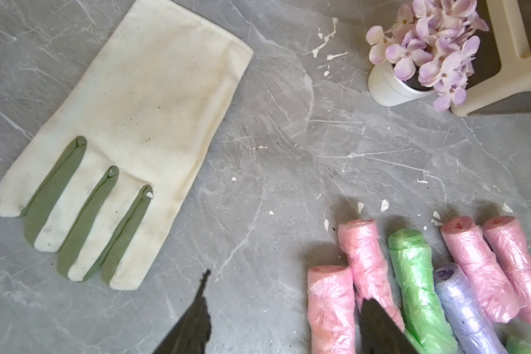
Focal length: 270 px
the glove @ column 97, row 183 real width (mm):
133
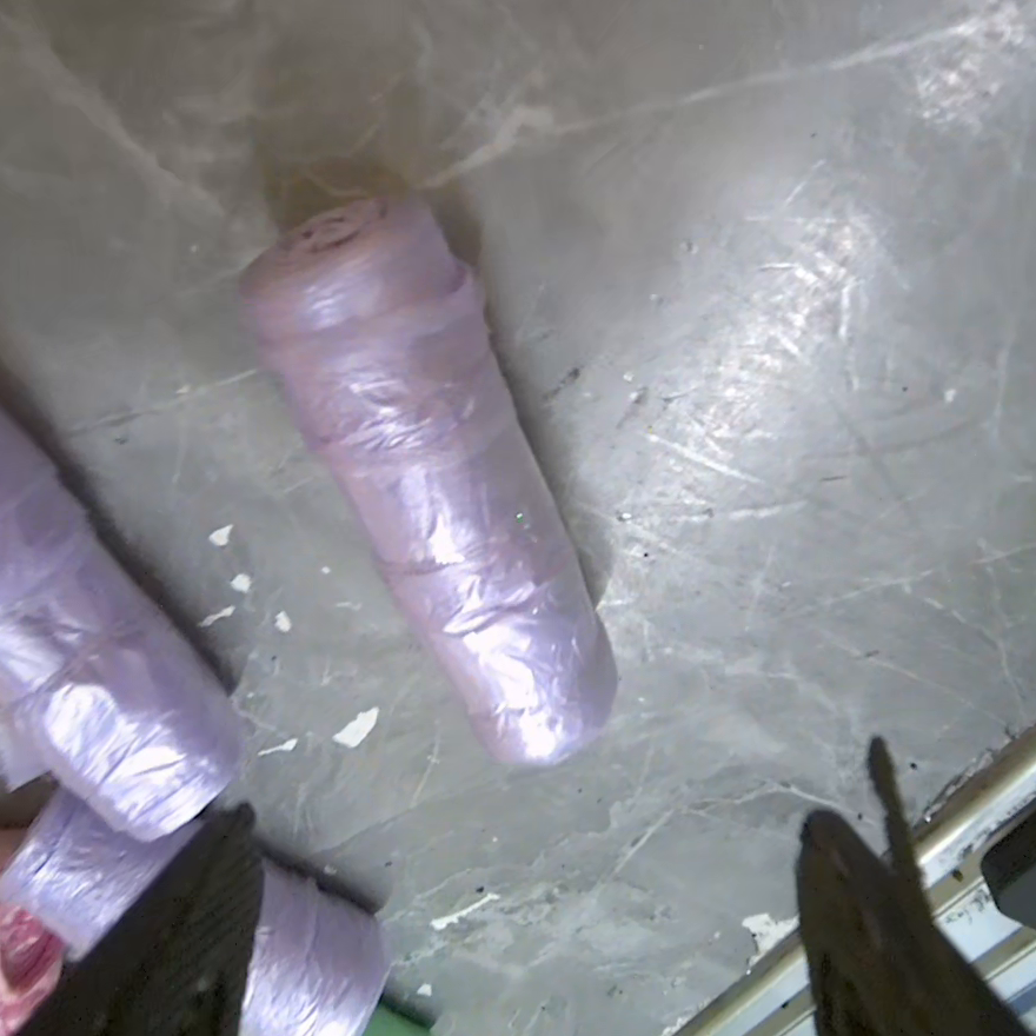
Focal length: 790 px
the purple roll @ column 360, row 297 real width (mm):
31
